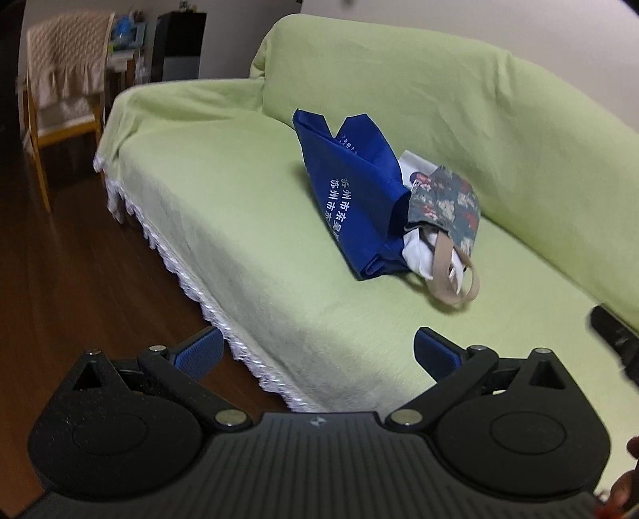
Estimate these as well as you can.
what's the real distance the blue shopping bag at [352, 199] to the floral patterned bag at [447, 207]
164 millimeters.

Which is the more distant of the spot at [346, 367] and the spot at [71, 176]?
The spot at [71, 176].

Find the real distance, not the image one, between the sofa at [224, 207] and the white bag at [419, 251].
321 millimeters.

